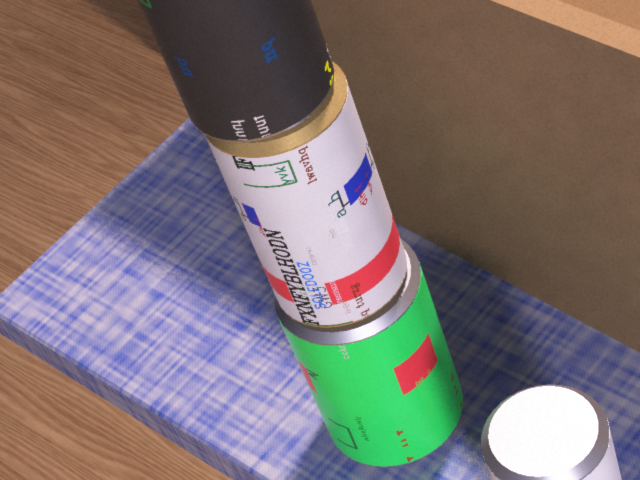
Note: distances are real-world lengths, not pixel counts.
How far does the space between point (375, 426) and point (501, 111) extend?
0.554 ft

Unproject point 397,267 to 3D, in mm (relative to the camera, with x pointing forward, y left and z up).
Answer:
(739, -36, -13)

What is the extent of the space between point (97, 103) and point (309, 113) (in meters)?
2.050

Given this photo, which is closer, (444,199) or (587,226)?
(587,226)

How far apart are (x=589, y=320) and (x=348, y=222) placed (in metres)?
0.202

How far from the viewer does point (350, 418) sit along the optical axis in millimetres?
788

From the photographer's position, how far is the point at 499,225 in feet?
2.769

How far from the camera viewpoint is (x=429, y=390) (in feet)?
2.579

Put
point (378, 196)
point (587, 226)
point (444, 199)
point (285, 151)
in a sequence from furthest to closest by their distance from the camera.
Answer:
1. point (444, 199)
2. point (587, 226)
3. point (378, 196)
4. point (285, 151)

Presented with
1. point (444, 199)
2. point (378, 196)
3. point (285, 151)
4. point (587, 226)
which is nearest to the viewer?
point (285, 151)

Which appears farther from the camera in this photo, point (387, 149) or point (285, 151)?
point (387, 149)

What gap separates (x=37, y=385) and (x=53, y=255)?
128.6 centimetres

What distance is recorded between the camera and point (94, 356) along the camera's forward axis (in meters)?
0.931

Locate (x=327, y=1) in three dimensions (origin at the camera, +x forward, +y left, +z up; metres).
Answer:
(0.815, -0.004, 0.123)

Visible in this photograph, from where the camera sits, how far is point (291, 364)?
2.903 ft

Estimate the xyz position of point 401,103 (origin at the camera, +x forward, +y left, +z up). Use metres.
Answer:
(0.831, -0.043, 0.072)

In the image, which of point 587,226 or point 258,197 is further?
point 587,226

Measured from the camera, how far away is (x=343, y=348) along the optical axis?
2.444 feet

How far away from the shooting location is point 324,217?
0.689 metres

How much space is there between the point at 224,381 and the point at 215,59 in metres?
0.305

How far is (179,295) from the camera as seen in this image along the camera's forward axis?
37.26 inches

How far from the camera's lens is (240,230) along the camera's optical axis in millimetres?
971

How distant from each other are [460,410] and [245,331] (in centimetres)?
15.1
